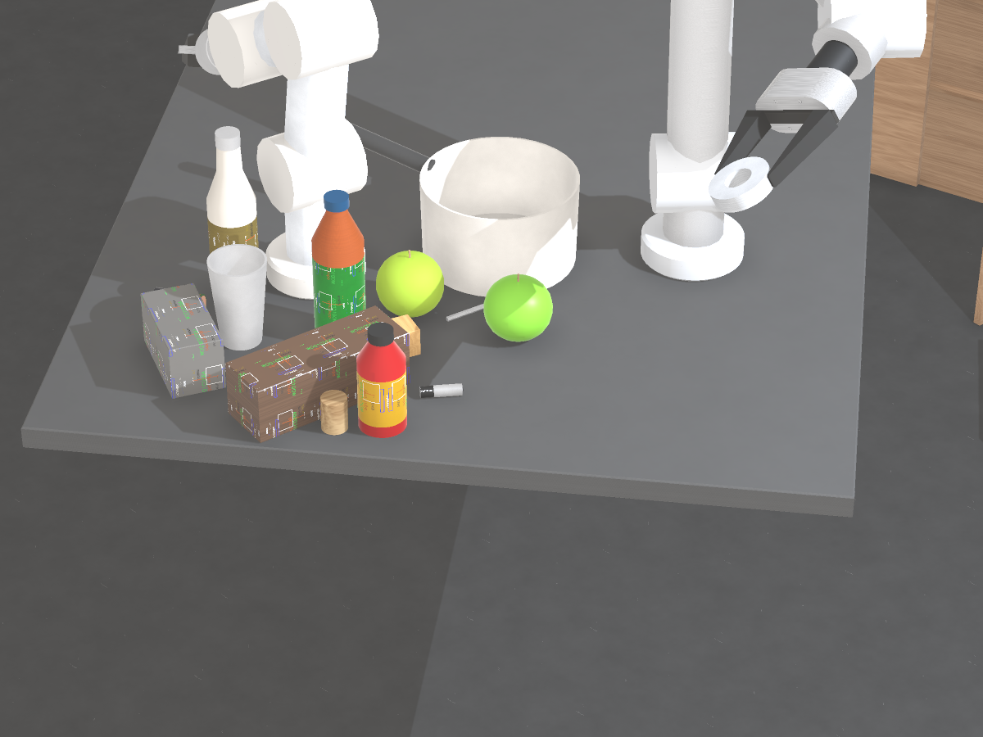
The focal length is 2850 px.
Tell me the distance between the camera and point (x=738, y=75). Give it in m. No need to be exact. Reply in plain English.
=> The depth is 4.0 m.
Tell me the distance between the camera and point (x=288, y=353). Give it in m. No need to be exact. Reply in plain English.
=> The depth is 3.3 m.
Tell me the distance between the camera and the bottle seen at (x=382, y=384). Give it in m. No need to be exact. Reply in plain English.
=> The depth is 3.2 m.
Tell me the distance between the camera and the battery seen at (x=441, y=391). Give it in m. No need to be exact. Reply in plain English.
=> The depth is 3.3 m.
